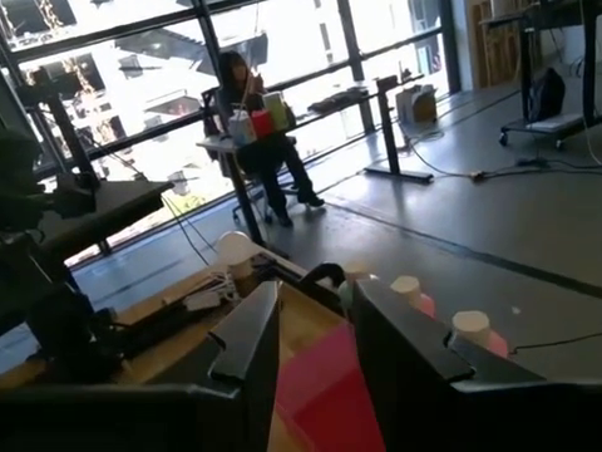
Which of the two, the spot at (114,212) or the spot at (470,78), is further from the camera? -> spot at (470,78)
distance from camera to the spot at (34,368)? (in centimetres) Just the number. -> 70.8
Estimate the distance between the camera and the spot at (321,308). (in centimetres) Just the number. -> 66.8
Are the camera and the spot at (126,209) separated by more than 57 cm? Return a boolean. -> true
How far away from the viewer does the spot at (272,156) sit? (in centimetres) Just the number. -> 286.1
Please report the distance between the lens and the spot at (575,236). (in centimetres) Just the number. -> 209.2
